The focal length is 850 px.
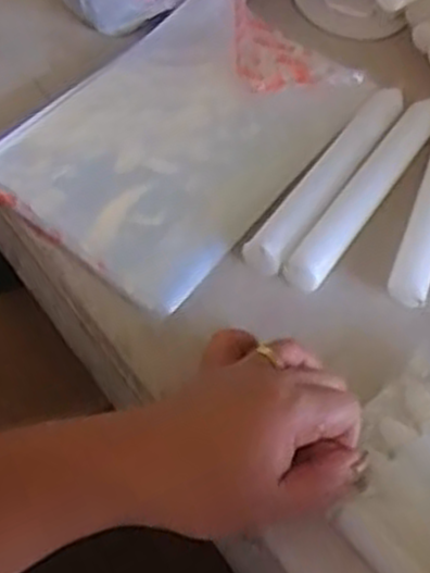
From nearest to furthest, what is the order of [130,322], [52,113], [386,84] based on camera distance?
1. [130,322]
2. [52,113]
3. [386,84]

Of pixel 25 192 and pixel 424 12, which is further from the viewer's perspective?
pixel 424 12

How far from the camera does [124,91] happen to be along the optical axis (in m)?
0.568

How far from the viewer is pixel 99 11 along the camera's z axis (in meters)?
0.599

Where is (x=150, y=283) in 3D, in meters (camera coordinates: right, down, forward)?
(-0.036, -0.003, 0.482)

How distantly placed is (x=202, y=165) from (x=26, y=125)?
0.116m

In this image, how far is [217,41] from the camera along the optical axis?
599 mm

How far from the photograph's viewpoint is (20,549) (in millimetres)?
381

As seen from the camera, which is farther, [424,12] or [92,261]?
[424,12]

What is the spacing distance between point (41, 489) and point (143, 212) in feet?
0.610

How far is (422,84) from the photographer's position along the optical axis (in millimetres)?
613

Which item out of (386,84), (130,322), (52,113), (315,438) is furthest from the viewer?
(386,84)

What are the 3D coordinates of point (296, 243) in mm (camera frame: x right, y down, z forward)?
(47, -26, 501)

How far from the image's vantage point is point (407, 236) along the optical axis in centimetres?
52.3

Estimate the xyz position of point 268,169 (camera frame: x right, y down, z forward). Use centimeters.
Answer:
(3.4, -7.5, 54.0)

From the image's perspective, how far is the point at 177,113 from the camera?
559 millimetres

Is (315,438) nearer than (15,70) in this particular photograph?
Yes

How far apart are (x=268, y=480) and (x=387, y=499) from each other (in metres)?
0.069

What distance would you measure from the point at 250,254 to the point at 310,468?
140 millimetres

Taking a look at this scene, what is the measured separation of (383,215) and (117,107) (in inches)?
7.38

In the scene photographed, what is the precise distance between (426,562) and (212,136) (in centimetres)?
27.7

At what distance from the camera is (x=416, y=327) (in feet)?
1.619

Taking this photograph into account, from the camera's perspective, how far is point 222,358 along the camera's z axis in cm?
44.2
